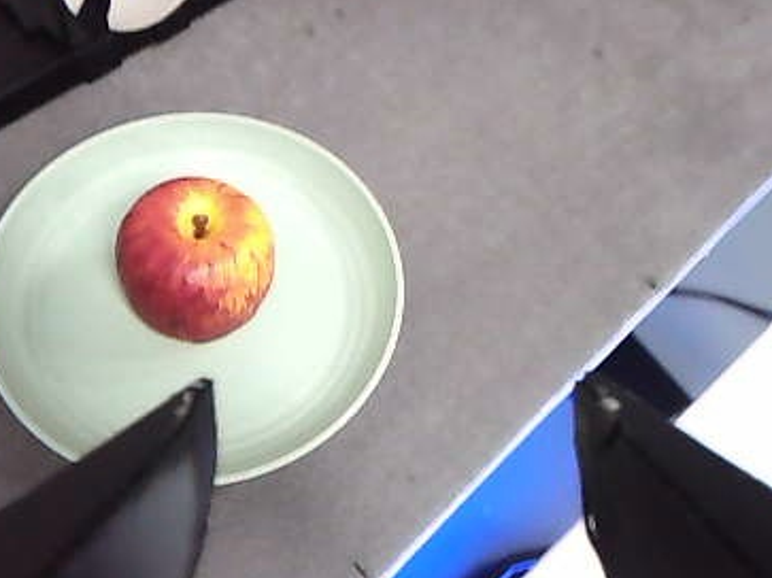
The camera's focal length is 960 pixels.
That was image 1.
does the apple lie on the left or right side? left
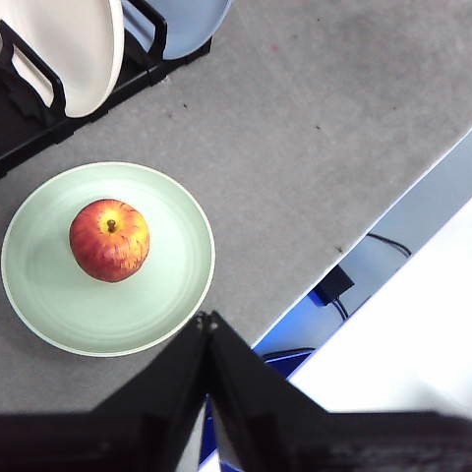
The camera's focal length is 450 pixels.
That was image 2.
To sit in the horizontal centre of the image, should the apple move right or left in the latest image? right
